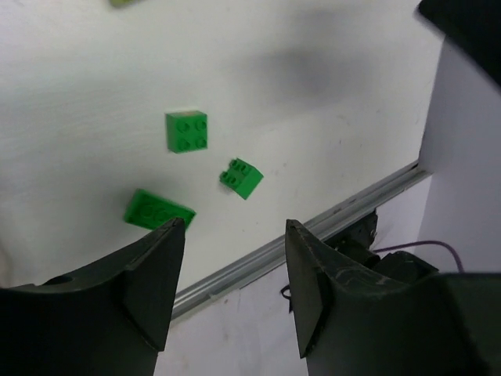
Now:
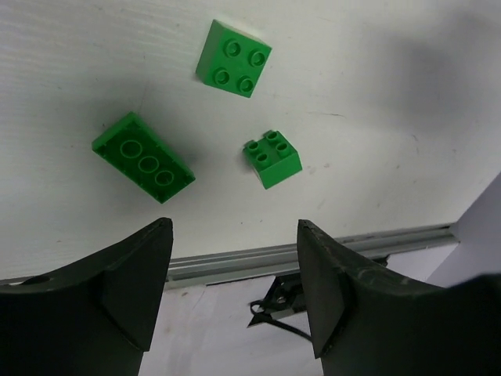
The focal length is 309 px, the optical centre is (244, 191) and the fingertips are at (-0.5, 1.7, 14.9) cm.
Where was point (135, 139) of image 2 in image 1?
[148, 204]
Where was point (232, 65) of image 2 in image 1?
[188, 135]
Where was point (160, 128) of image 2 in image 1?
[160, 190]
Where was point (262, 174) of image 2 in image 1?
[238, 191]
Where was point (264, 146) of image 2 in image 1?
[232, 172]
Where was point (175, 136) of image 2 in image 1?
[171, 191]
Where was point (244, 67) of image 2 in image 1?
[195, 133]
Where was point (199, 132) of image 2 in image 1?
[185, 182]
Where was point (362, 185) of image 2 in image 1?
[320, 166]
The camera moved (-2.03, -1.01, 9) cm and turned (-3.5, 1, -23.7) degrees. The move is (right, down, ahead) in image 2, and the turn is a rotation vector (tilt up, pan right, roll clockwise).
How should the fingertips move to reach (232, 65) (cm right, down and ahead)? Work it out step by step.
In image 1: (188, 135)
Lens distortion: small
Corrected for the turn = (188, 135) rotated by (3.5, -1, 23.7) degrees = (213, 96)
Parallax in y = 96 - 65 = 31 px
Pixels from centre = 96 - 191 = -95 px
Depth = (focal length * move down - pixels from centre * move ahead) / parallax = (309 * (-1.01) - (-95) * 9) / 31 = (-312.09 - (-855)) / 31 = 542.91 / 31 = 17.5 cm
Right of the camera = (x - centre x) * depth / focal length = (232 - 244) * 17.5 / 309 = -0.7 cm
Down from the camera = (y - centre y) * depth / focal length = (65 - 191) * 17.5 / 309 = -7.1 cm
Offset = (right, down, depth) - fingertips = (-0.7, -7.1, 17.5) - (-0.5, 1.7, 14.9) = (-0.2, -8.8, 2.6) cm
Would closing now pinch that exact spot? no
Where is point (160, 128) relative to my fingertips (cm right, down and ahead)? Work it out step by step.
In image 1: (160, 190)
Lens distortion: small
Corrected for the turn = (160, 190) rotated by (3.5, -1, 23.7) degrees = (165, 136)
Parallax in y = 136 - 128 = 8 px, too small to triangulate
Estimated depth ~ 20.0 cm
Right of the camera = (x - centre x) * depth / focal length = (160 - 244) * 20.0 / 309 = -5.4 cm
Down from the camera = (y - centre y) * depth / focal length = (128 - 191) * 20.0 / 309 = -4.1 cm
Offset = (right, down, depth) - fingertips = (-5.4, -4.1, 20.0) - (-0.5, 1.7, 14.9) = (-4.9, -5.8, 5.1) cm
Would closing now pinch that exact spot? no
